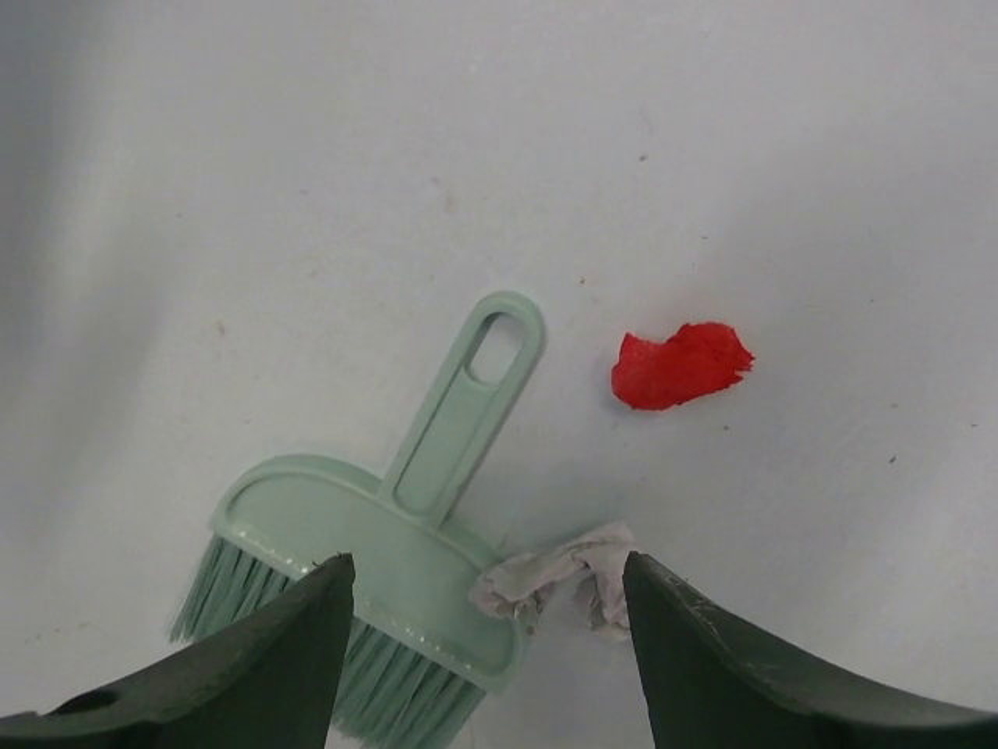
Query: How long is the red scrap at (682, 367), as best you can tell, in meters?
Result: 0.038
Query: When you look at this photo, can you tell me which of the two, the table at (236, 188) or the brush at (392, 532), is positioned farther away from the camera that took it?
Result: brush
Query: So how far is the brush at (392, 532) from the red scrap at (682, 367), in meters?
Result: 0.133
